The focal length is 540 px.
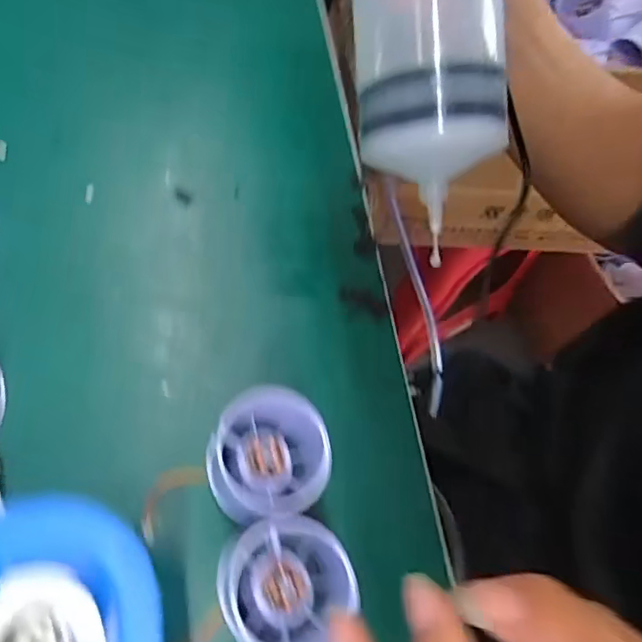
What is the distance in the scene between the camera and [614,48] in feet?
2.285

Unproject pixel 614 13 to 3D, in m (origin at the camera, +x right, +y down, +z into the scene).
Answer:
(0.363, -0.393, 0.737)

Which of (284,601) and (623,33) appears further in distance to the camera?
(623,33)

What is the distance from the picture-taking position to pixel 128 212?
1.133 ft

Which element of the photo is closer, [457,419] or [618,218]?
[618,218]

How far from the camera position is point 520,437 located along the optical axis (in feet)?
1.447

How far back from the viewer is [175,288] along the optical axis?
12.68 inches

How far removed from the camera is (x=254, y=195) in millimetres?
370

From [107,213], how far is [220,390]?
144mm

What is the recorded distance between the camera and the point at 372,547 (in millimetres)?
306

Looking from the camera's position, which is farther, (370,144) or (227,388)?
(227,388)

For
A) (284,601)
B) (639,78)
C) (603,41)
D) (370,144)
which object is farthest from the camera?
(603,41)

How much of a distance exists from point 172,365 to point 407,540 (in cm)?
16.0

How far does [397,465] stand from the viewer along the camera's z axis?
1.081 ft

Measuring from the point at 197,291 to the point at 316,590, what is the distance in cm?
17.1

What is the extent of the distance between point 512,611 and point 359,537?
0.478 ft

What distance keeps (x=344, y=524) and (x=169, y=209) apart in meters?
0.219

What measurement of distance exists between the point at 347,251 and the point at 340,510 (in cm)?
15.6

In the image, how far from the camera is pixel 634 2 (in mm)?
739

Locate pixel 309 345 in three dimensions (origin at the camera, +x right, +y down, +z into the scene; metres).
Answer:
(-0.010, 0.014, 0.335)

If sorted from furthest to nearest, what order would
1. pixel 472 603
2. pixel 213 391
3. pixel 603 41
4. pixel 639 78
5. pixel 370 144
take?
pixel 603 41
pixel 639 78
pixel 213 391
pixel 370 144
pixel 472 603

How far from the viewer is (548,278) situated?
988 millimetres

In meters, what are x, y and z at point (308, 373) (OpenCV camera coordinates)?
(-0.011, 0.031, 0.332)
